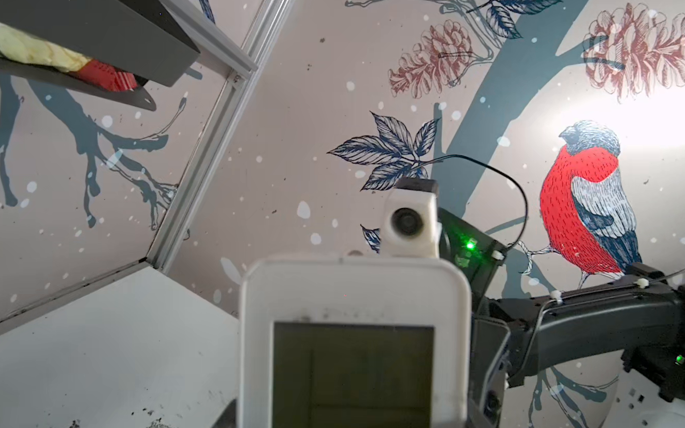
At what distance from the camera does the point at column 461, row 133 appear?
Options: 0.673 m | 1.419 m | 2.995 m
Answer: 0.673 m
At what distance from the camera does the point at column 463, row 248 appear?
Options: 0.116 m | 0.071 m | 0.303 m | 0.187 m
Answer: 0.303 m
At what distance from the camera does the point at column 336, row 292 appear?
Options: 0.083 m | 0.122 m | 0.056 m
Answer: 0.083 m
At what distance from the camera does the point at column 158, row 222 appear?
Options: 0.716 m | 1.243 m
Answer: 0.716 m
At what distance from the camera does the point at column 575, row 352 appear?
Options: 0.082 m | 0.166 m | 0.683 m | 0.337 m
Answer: 0.337 m
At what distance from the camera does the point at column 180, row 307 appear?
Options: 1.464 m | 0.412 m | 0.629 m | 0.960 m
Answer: 0.629 m
